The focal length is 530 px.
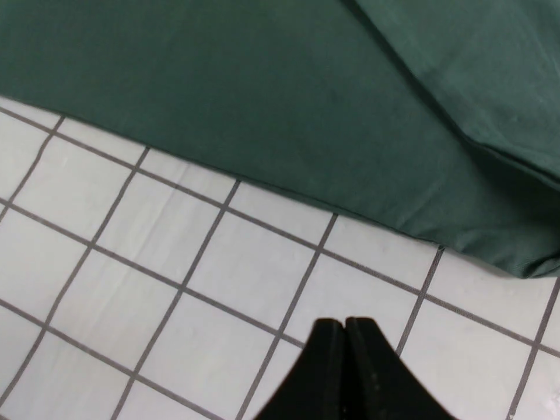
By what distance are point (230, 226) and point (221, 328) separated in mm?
44

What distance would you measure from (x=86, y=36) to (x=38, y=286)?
125 millimetres

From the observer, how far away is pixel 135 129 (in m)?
0.258

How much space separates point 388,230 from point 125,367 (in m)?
0.125

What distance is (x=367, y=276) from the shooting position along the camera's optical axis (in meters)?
0.218

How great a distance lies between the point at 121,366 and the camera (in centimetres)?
22.9

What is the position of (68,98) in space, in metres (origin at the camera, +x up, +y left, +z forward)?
(0.054, 0.102, 0.270)

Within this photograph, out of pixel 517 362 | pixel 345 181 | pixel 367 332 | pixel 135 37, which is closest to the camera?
pixel 367 332

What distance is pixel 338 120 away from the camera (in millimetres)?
237

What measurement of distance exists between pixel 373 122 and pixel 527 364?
118mm

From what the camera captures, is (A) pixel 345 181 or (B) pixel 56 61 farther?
(B) pixel 56 61

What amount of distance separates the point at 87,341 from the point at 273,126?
0.407 ft

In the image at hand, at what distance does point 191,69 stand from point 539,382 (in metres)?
0.205

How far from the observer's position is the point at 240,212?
23.7 centimetres

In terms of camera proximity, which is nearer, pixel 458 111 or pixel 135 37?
pixel 458 111

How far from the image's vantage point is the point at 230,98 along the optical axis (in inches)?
9.92

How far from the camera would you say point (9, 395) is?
23.6 cm

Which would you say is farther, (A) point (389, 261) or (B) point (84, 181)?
(B) point (84, 181)

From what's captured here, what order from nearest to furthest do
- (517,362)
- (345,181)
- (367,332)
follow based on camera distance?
(367,332) → (517,362) → (345,181)

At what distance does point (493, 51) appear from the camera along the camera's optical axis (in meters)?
0.230

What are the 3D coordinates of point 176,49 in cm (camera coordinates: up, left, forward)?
(7.8, 5.0, 26.5)

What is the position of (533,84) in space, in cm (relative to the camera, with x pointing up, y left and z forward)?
(5.5, -10.9, 22.2)

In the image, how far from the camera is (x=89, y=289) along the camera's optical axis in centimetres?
24.1
